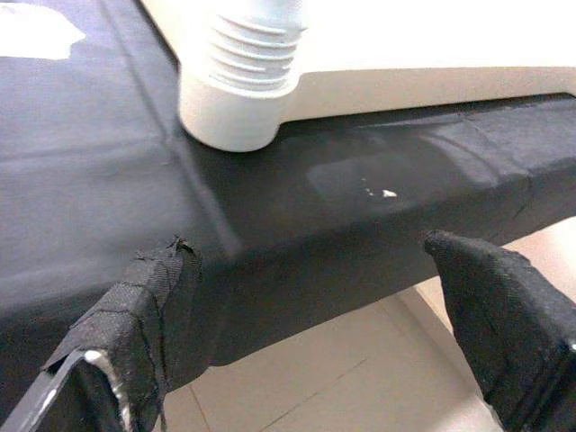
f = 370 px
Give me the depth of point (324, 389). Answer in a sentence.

The range from the camera to point (324, 389) is 32.2 inches.

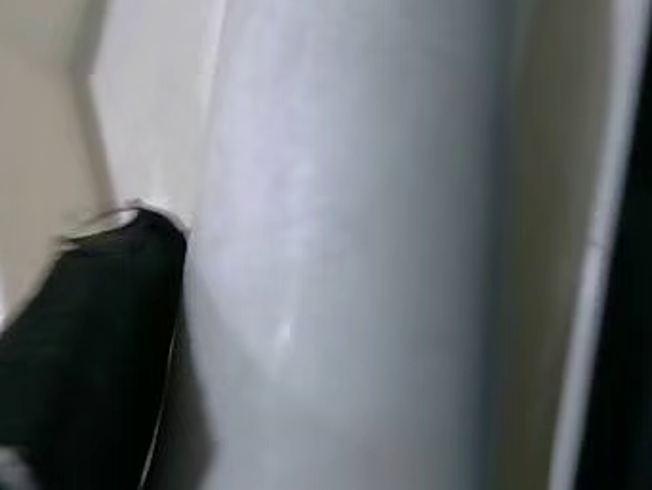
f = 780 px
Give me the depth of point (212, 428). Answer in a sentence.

The range from the camera to point (212, 428) is 2.9 inches.

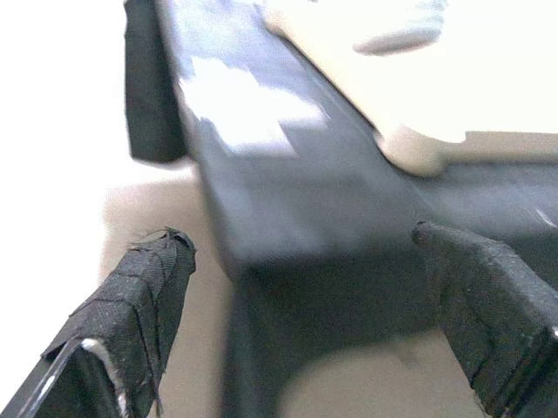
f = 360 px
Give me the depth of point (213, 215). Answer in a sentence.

The range from the camera to point (213, 215) is 8.5 inches.

